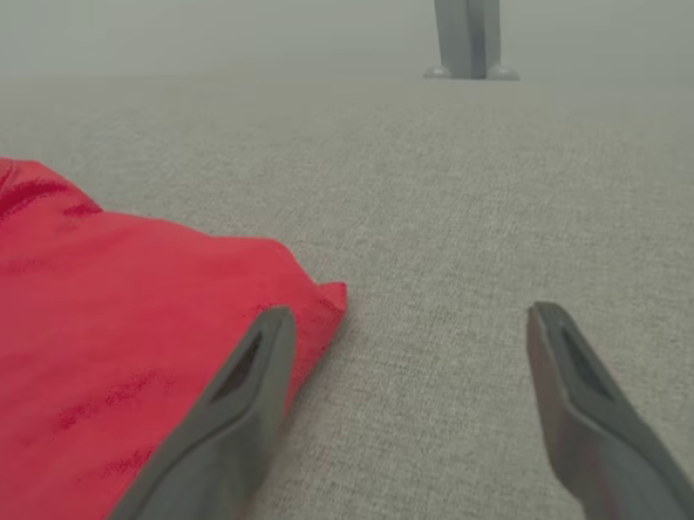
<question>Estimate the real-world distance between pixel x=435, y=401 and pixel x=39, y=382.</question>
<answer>0.123 metres.</answer>
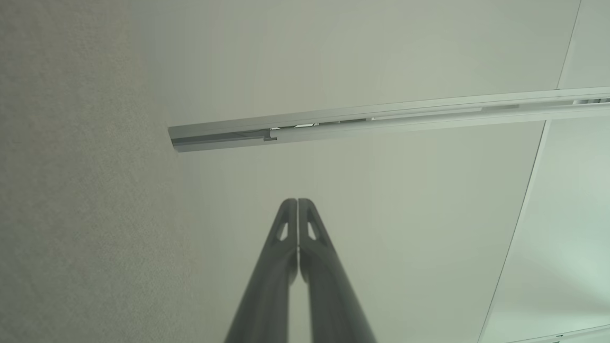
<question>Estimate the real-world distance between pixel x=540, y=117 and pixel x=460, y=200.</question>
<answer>0.246 metres.</answer>
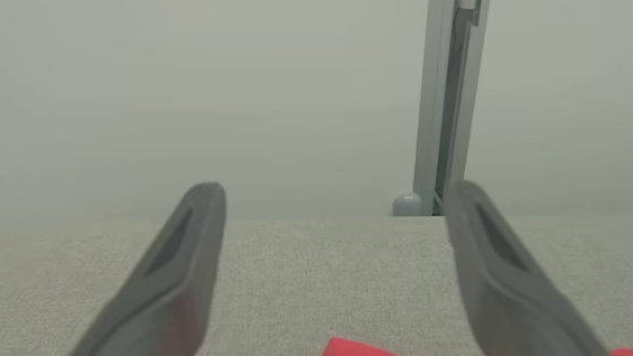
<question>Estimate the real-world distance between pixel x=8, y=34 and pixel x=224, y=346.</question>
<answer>0.526 metres.</answer>
